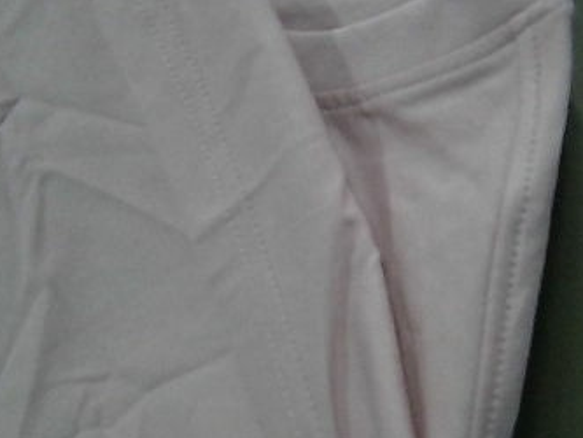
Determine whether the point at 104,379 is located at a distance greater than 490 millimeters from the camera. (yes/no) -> No.
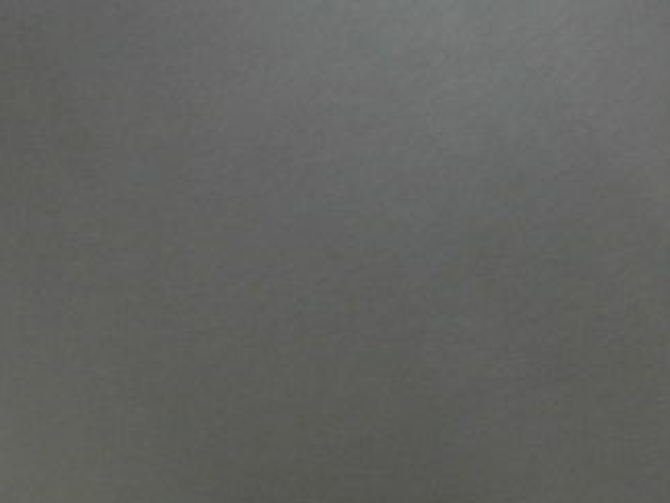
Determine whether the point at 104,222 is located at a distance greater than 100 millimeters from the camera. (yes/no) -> Yes.
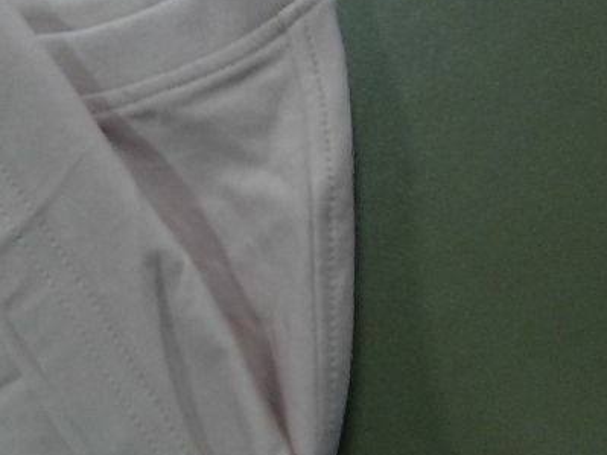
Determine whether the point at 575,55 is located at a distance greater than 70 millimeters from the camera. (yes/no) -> Yes.
